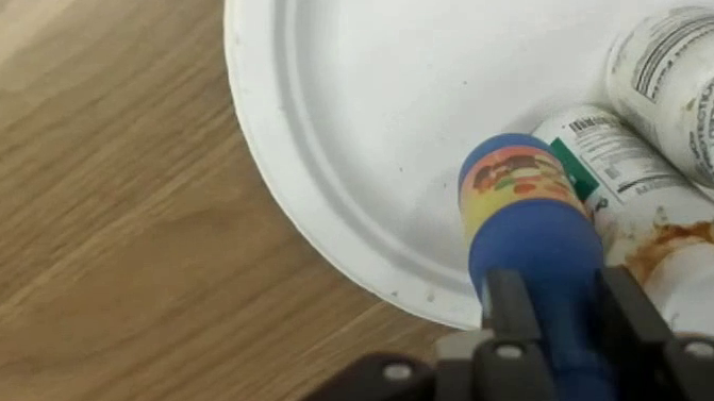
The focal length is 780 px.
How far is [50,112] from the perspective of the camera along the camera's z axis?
11.09 inches

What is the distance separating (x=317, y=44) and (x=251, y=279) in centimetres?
9.7

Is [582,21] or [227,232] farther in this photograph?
[227,232]

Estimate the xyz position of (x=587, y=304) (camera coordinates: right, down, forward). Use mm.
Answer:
(48, 22, 158)

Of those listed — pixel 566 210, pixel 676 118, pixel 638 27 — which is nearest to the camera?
pixel 566 210

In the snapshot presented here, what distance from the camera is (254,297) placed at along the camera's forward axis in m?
0.308

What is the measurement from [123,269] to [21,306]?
4.4 centimetres

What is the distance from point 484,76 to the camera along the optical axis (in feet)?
0.882

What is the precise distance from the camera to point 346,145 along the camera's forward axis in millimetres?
274

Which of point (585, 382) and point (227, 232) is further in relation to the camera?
point (227, 232)

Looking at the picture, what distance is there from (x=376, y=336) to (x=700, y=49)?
16.8cm

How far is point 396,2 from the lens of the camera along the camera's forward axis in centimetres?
26.0

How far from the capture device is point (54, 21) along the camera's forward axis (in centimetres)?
27.0

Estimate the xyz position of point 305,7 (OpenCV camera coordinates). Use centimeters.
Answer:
(-1.6, -6.2, 25.4)

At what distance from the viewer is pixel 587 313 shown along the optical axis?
157mm

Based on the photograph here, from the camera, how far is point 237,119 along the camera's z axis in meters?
0.280

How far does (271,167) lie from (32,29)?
0.092m

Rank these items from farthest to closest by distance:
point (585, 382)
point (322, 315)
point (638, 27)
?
point (322, 315)
point (638, 27)
point (585, 382)

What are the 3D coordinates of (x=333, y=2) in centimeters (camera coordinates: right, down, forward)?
(-0.7, -6.5, 25.9)

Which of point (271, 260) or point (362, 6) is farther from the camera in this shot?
point (271, 260)

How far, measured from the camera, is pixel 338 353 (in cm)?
31.7

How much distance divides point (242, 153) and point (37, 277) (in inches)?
3.73

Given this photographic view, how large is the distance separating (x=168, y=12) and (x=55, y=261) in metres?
0.106
